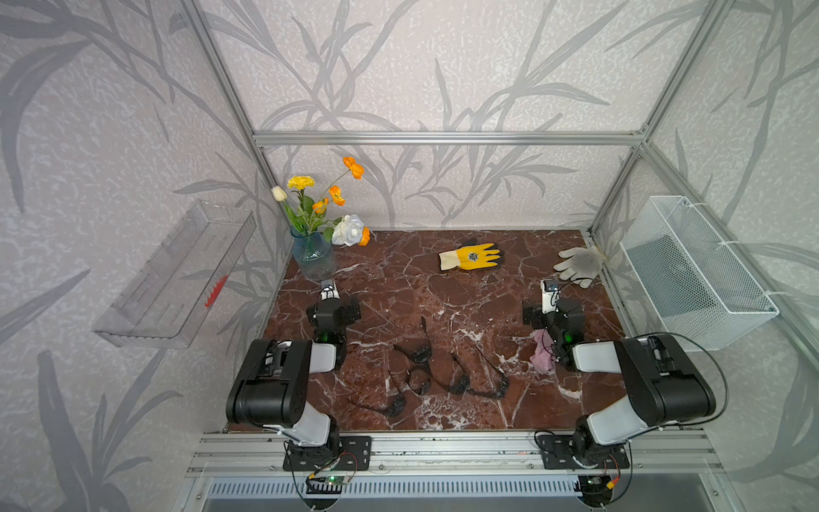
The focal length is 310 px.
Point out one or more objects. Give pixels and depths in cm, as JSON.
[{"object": "pink fluffy cloth", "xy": [543, 358], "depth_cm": 84.8}, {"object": "black watch curled strap", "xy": [420, 379], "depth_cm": 86.8}, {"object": "black watch", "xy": [501, 393], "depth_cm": 80.3}, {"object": "aluminium front rail", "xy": [509, 454], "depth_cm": 76.1}]
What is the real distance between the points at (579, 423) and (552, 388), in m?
0.15
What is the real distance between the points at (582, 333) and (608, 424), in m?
0.20
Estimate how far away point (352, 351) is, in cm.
91.7
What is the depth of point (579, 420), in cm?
69.3
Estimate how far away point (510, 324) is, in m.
0.97
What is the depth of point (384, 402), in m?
0.83
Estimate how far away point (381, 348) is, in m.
0.93
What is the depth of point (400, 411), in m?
0.81
